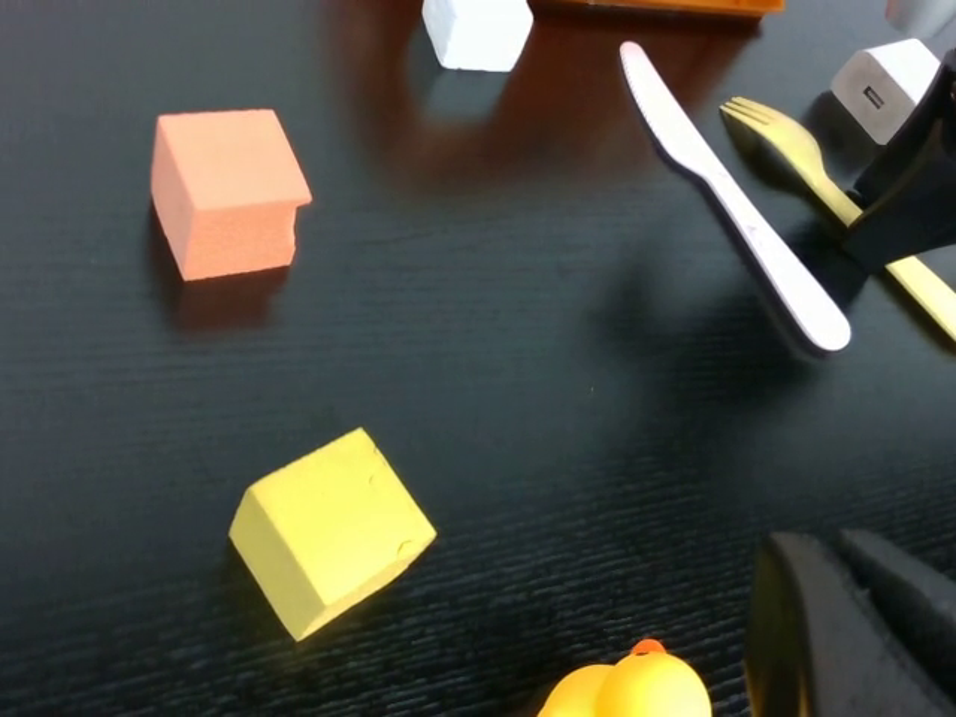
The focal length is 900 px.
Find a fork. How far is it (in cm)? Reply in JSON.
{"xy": [784, 133], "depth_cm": 45.7}
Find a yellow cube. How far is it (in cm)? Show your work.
Pixel: (330, 526)
Opposite edges: (254, 576), (400, 483)
Apparent span = sqrt((400 - 254)^2 + (576 - 483)^2) = 173 px
Physical span ≈ 4.8 cm
Distance = focal length * physical span / apparent span = 900 * 4.8 / 173 = 25.0 cm
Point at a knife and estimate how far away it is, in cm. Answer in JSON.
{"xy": [814, 312], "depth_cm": 39.4}
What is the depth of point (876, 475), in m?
0.361
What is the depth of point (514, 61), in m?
0.409
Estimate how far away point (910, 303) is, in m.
0.427
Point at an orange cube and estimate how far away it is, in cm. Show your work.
Pixel: (230, 187)
Opposite edges: (220, 113), (242, 273)
Apparent span = sqrt((242 - 220)^2 + (273 - 113)^2) = 162 px
Physical span ≈ 5.1 cm
Distance = focal length * physical span / apparent span = 900 * 5.1 / 162 = 28.3 cm
